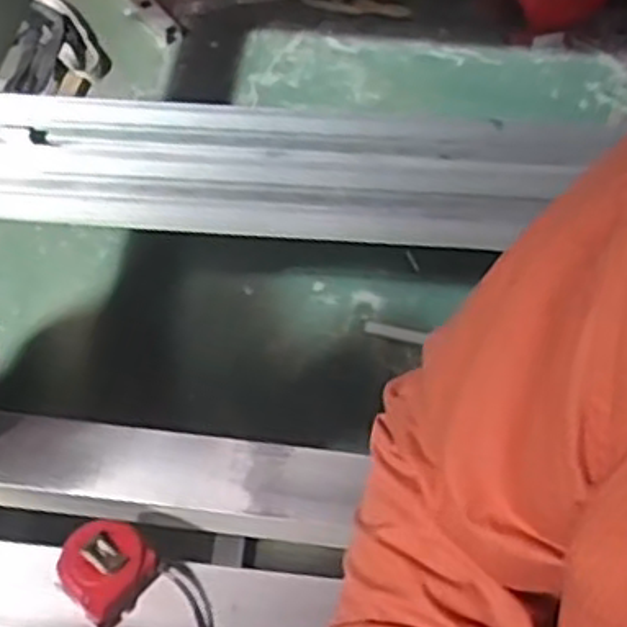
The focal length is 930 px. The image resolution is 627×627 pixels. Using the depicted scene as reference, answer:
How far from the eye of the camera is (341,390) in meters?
1.624

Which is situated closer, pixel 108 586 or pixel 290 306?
pixel 108 586

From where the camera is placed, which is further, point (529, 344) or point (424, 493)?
point (424, 493)

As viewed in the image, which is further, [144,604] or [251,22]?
[251,22]

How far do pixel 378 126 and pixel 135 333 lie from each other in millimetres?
650

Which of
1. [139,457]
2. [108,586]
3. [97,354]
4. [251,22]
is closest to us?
[108,586]

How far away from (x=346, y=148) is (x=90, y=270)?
32.85 inches

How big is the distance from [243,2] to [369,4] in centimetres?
30.7

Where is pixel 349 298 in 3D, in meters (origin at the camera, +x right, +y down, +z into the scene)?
(0.064, -0.026, 1.671)

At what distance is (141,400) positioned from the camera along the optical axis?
5.061ft

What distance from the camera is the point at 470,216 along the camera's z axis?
1.021 m

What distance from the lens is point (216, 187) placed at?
1.022 meters

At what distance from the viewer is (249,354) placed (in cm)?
160.5

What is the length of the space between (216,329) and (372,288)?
0.959ft

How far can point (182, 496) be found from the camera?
2.577 ft

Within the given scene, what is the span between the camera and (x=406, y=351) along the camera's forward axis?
1.653m

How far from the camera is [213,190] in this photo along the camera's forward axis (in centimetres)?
102.0

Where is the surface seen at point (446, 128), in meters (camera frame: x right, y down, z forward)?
(0.155, -0.216, 1.097)

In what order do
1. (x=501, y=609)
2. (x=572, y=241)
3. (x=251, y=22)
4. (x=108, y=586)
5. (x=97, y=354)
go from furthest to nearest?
(x=251, y=22) → (x=97, y=354) → (x=108, y=586) → (x=501, y=609) → (x=572, y=241)

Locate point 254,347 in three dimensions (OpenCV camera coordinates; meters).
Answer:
(-0.102, 0.059, 1.607)

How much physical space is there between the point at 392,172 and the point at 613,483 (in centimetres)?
81.4

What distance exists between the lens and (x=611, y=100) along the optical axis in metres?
2.204

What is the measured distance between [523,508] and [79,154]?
82.7 cm
